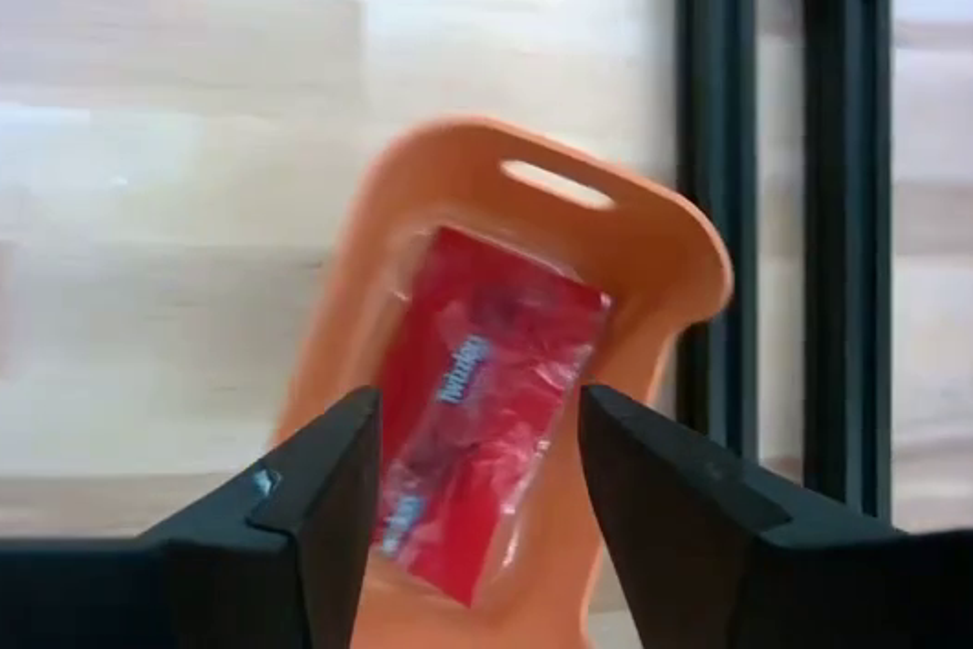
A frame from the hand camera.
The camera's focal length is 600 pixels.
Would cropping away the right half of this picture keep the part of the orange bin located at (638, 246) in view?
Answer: No
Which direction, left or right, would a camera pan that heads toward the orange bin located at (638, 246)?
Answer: Right
